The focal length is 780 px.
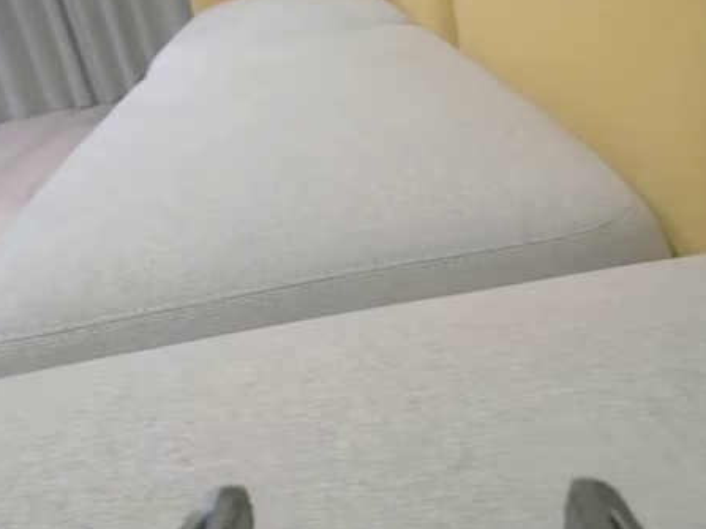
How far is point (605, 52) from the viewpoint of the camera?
720mm

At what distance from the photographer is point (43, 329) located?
54.4 centimetres

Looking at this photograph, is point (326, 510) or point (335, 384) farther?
point (335, 384)

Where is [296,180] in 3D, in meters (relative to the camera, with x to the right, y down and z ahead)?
(-0.044, -0.062, 0.642)

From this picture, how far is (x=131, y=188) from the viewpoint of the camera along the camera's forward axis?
2.355 feet

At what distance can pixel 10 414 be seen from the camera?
33.5 centimetres

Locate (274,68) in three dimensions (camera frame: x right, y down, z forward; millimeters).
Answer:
(-105, -255, 1146)

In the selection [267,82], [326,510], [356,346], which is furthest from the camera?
[267,82]

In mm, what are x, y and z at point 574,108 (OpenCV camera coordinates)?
(222, -153, 825)

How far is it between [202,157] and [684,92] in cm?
41.2

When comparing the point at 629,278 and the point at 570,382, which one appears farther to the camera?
the point at 629,278

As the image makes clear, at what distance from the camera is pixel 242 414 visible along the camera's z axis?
0.295 metres

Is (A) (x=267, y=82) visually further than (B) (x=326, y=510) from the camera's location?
Yes

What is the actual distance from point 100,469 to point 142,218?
15.04 inches

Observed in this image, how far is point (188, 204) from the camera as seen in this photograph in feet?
2.095

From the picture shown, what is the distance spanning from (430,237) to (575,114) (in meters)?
0.348

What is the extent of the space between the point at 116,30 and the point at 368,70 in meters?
2.750

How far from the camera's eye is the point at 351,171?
644 millimetres

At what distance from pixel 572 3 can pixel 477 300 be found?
0.515 meters

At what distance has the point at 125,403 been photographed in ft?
1.064

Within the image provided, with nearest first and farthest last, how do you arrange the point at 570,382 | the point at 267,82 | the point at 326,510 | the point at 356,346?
1. the point at 326,510
2. the point at 570,382
3. the point at 356,346
4. the point at 267,82

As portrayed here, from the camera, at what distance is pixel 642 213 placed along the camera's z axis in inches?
22.69

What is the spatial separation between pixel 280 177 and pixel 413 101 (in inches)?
9.26
